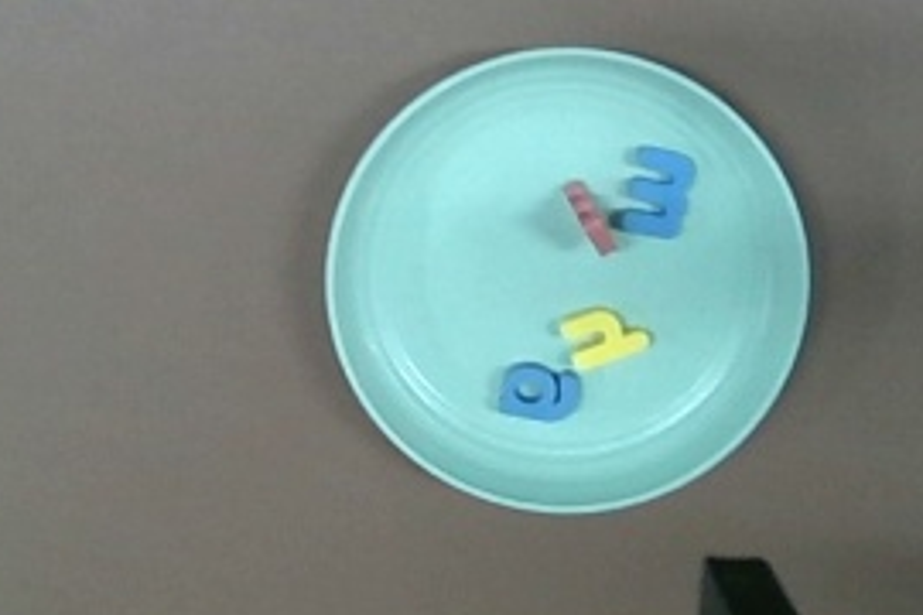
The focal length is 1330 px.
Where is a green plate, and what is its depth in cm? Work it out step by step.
Location: (459, 261)
Opposite edges: (326, 280), (808, 280)
Size in pixels = 808 − 326 = 482 px
Physical size ≈ 20.0 cm
Depth = focal length × physical size ÷ size in pixels = 1330 × 20.0 ÷ 482 = 55.2 cm
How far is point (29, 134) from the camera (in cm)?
58.2
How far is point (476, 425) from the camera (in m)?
0.582
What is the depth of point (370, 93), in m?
0.571
